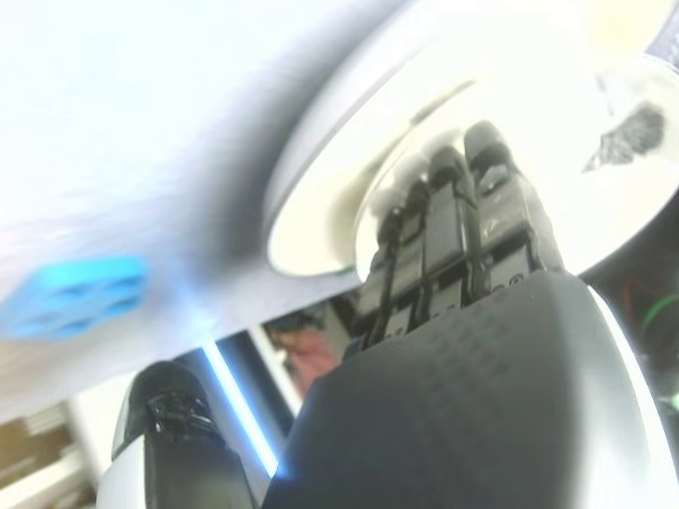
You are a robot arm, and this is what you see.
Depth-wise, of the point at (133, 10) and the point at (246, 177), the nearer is the point at (133, 10).
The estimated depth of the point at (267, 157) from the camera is 13.2 centimetres.
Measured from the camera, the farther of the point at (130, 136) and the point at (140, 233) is the point at (140, 233).
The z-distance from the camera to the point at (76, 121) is 8.6 centimetres.
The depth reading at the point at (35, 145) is 8.6 centimetres.
